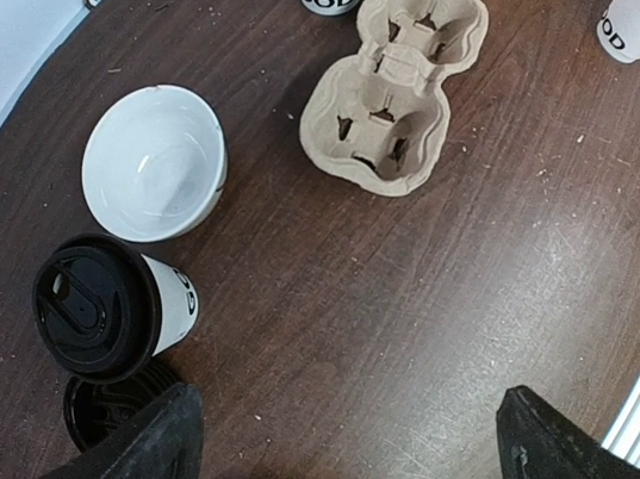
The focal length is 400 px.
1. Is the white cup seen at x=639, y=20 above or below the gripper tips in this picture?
In the picture, the white cup seen at x=639, y=20 is above the gripper tips.
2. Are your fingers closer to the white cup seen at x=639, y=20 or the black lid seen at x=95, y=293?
That would be the black lid.
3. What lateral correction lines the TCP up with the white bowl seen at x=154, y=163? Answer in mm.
Should be 163 mm to the left.
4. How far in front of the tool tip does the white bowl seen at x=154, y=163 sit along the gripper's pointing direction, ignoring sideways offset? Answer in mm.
I'd say 228 mm.
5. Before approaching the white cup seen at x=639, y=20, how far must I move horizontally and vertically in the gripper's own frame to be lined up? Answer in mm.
Move the gripper 284 mm to the right and 131 mm up.
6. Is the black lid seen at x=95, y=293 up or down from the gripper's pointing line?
In the end effector's frame, the vertical direction toward the black lid seen at x=95, y=293 is down.
